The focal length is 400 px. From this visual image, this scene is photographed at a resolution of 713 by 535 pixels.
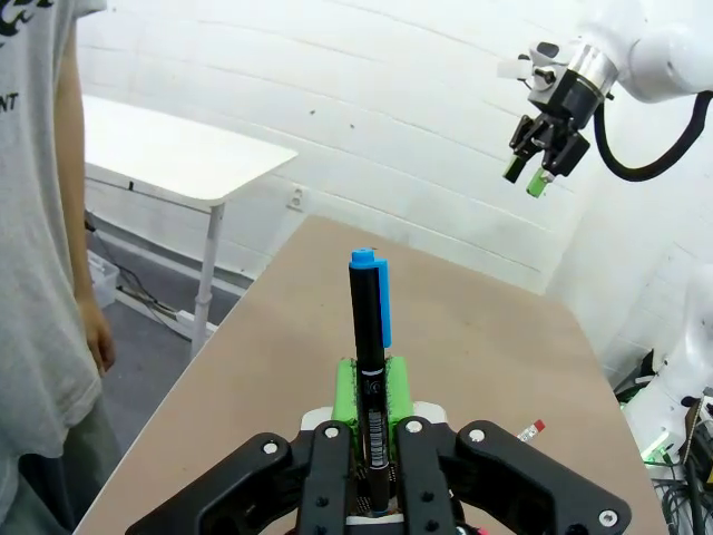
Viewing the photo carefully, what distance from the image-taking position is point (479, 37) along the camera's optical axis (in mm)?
1340

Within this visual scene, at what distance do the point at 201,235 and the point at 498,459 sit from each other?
2.001m

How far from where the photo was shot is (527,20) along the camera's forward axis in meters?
1.283

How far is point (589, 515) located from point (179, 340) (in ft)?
5.543

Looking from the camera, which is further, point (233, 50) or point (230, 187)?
point (233, 50)

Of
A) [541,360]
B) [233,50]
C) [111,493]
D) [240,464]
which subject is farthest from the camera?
[233,50]

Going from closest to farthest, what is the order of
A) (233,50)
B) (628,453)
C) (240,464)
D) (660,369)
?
(240,464)
(628,453)
(660,369)
(233,50)

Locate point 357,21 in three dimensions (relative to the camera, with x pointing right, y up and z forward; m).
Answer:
(0.003, 0.982, 1.369)

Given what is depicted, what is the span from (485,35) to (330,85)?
653 millimetres

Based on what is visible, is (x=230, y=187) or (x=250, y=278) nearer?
(x=230, y=187)

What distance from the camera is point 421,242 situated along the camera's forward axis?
1.743 m

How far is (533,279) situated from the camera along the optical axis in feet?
5.695

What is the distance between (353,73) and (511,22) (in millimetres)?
675

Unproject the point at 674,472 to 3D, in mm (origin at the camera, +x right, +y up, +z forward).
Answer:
(632, -394, 549)

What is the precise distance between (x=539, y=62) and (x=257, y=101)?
1367mm

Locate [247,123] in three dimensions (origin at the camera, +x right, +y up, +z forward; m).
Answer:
(-0.462, 0.641, 1.605)

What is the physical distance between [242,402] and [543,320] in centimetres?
56.3

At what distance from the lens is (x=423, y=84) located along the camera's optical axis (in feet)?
4.765

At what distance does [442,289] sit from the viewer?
26.11 inches

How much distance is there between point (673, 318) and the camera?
1.697m

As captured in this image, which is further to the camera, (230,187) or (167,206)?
(167,206)

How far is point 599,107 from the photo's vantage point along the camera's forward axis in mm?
471

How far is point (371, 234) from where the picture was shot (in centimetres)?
76.3
